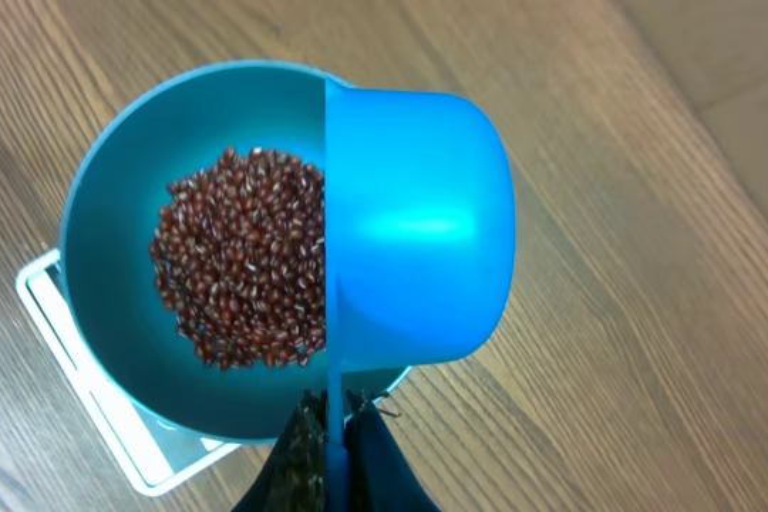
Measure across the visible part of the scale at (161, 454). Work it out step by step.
Physical span ≈ 15.2 cm
Edges: (16, 282), (193, 474)
Apparent span = sqrt((193 - 16)^2 + (474 - 282)^2) = 261 px
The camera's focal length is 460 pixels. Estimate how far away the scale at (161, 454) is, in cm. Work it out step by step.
Depth = focal length * physical span / apparent span = 460 * 15.2 / 261 = 26.8 cm
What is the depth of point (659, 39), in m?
0.361
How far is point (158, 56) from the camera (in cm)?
30.5
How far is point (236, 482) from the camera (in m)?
0.284
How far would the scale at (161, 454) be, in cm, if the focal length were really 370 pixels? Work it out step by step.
Depth = focal length * physical span / apparent span = 370 * 15.2 / 261 = 21.5 cm
